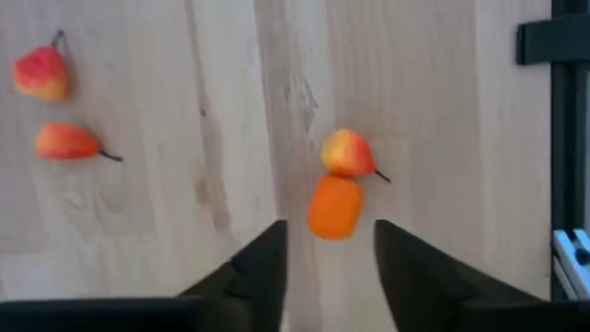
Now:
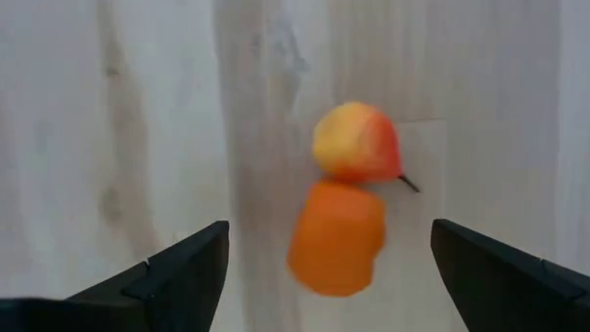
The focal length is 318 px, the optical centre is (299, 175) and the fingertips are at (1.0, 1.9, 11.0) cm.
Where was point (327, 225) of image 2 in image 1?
[328, 200]
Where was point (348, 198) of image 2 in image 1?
[341, 186]
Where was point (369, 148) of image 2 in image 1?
[352, 158]
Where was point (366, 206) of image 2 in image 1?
[350, 189]
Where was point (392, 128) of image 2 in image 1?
[368, 145]
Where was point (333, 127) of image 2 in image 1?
[331, 145]
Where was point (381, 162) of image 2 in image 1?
[360, 166]
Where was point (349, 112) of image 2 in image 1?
[341, 136]
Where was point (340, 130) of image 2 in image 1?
[335, 147]
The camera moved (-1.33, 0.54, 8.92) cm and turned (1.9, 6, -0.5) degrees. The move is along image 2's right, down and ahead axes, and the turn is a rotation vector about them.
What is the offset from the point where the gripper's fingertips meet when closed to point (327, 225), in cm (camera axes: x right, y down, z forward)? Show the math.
Same point in image 1: (328, 200)
Lens distortion: small
Without the rotation = (328, 200) rotated by (-1.9, -6, 0.5) degrees = (294, 211)
Disparity in x = 294 - 327 = -33 px
Pixels from centre = 294 - 299 = -5 px
Depth = (focal length * move right - pixels from centre * move ahead) / disparity = (318 * (-1.33) - (-5) * 8.92) / (-33) = (-422.94 - (-44.6)) / (-33) = -378.34 / (-33) = 11.5 cm
Right of the camera = (x - centre x) * depth / focal length = (327 - 299) * 11.5 / 318 = 1.0 cm
Down from the camera = (y - centre y) * depth / focal length = (225 - 175) * 11.5 / 318 = 1.8 cm
From the fingertips = (right, down, depth) - fingertips = (1.0, 1.8, 11.5) - (1.0, 1.9, 11.0) = (0.0, -0.1, 0.5) cm
Is that point where the fingertips would close? maybe
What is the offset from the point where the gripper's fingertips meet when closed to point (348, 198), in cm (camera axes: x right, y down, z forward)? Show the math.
Same point in image 1: (341, 186)
Lens distortion: small
Without the rotation = (341, 186) rotated by (-1.9, -6, 0.5) degrees = (307, 197)
Disparity in x = 307 - 348 = -41 px
Pixels from centre = 307 - 299 = 8 px
Depth = (focal length * move right - pixels from centre * move ahead) / disparity = (318 * (-1.33) - 8 * 8.92) / (-41) = (-422.94 - 71.36) / (-41) = -494.3 / (-41) = 12.1 cm
Right of the camera = (x - centre x) * depth / focal length = (348 - 299) * 12.1 / 318 = 1.9 cm
Down from the camera = (y - centre y) * depth / focal length = (198 - 175) * 12.1 / 318 = 0.9 cm
From the fingertips = (right, down, depth) - fingertips = (1.9, 0.9, 12.1) - (1.0, 1.9, 11.0) = (0.9, -1.0, 1.1) cm
Is that point where the fingertips would close? maybe
